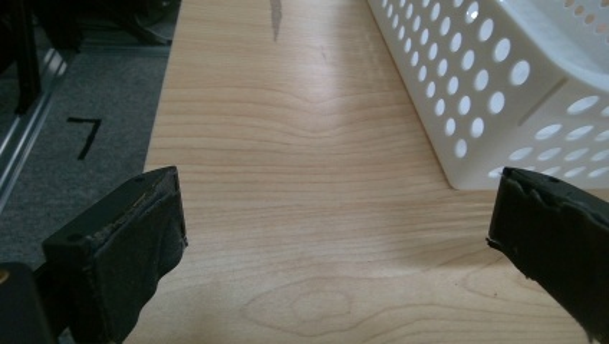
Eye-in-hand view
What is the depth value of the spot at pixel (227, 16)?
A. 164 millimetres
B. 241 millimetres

B.

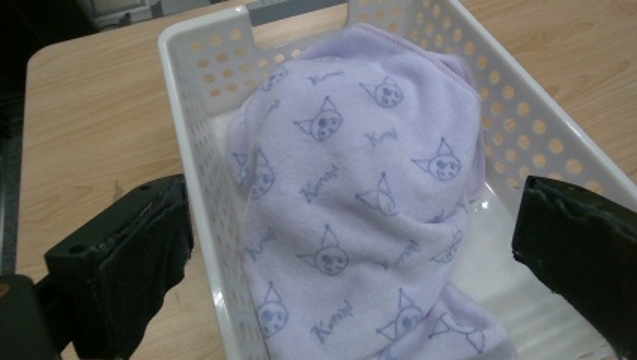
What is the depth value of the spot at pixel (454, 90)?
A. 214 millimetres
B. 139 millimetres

A.

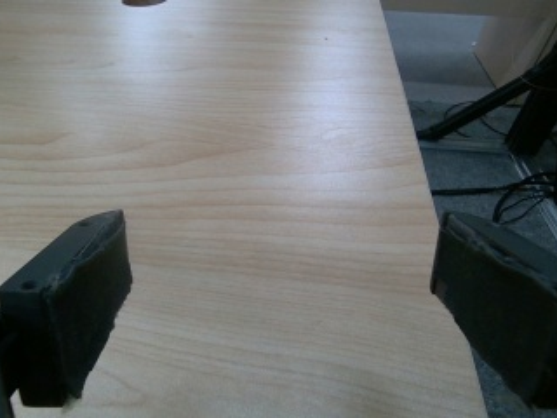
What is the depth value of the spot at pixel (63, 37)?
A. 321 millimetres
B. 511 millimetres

A.

